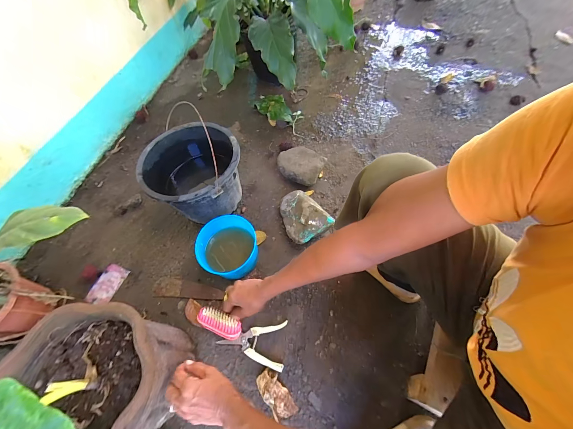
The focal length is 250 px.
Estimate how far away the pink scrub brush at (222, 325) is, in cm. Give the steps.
Edges: (197, 313), (241, 333)
Real size parallel to the image plane ≈ 12.2 cm
Apparent size = √((241 - 197)² + (333 - 313)²) = 48 px
Distance = focal length × real size / apparent size = 250 × 12.2 / 48 = 63.5 cm
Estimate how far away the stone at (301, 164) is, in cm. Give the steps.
Edges: (277, 156), (320, 173)
Real size parallel to the image plane ≈ 16.0 cm
Apparent size = √((320 - 277)² + (173 - 156)²) = 46 px
Distance = focal length × real size / apparent size = 250 × 16.0 / 46 = 87.0 cm
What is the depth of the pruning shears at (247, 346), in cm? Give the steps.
Edges: (216, 342), (287, 320)
Real size parallel to the image plane ≈ 19.1 cm
Apparent size = √((287 - 216)² + (342 - 320)²) = 74 px
Distance = focal length × real size / apparent size = 250 × 19.1 / 74 = 64.5 cm
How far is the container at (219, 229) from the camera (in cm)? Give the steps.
Edges: (228, 214), (228, 279)
Real size parallel to the image plane ≈ 18.5 cm
Apparent size = 279 - 214 = 65 px
Distance = focal length × real size / apparent size = 250 × 18.5 / 65 = 71.2 cm
